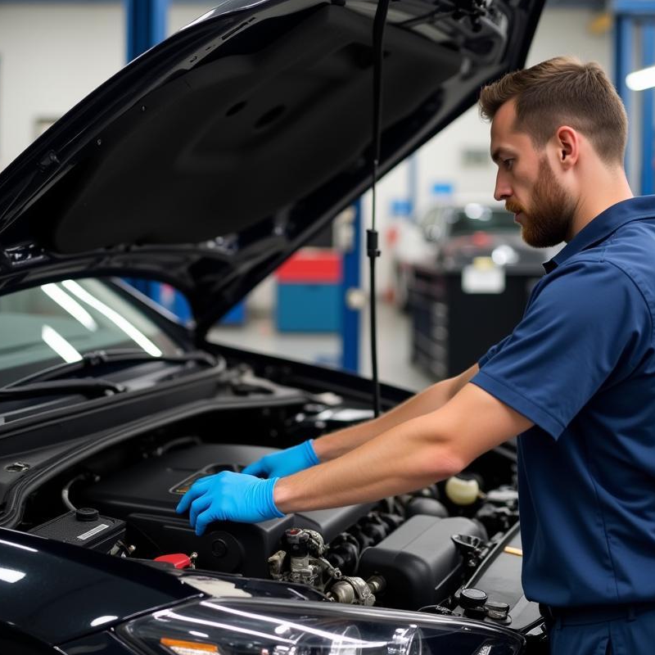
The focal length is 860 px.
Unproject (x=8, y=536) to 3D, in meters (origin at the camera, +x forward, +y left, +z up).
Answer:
(1.26, 0.46, -0.30)

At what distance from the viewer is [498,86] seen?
1.32m

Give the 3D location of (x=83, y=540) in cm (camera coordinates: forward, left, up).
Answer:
(137, 38, -34)

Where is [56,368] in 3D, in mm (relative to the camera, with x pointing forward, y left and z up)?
(1949, 613, -93)

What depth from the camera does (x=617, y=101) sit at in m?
1.27

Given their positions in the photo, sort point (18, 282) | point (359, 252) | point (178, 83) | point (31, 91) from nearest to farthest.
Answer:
1. point (178, 83)
2. point (18, 282)
3. point (359, 252)
4. point (31, 91)

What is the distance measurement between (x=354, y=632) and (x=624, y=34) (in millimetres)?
6121

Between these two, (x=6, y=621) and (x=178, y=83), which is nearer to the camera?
(x=6, y=621)

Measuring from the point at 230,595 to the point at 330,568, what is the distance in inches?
13.3

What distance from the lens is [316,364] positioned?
9.09 feet

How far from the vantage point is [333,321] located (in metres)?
10.1

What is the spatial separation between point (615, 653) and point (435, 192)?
13272 millimetres

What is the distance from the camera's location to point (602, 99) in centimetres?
125

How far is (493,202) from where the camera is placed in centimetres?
895

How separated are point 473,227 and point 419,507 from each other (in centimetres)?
647

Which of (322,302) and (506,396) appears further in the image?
(322,302)

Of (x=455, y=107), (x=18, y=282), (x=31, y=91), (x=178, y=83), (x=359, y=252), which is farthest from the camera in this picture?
(x=31, y=91)

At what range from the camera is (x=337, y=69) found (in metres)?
1.86

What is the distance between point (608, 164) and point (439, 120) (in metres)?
1.04

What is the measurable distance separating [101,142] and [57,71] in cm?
1344

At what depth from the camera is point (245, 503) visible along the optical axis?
4.52 ft

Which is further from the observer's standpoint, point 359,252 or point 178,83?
point 359,252

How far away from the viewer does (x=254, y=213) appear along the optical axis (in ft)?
7.67
